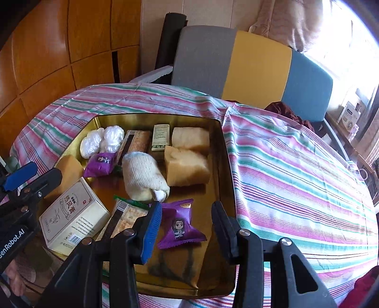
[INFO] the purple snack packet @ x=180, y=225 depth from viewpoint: 15.0 centimeters
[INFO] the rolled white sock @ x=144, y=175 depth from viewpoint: 18.0 centimeters
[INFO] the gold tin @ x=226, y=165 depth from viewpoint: 20.5 centimeters
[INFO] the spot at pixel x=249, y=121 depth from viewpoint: 37.6 centimeters
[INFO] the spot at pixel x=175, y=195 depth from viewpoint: 21.8 centimeters
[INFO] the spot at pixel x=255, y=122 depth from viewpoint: 37.4 centimeters
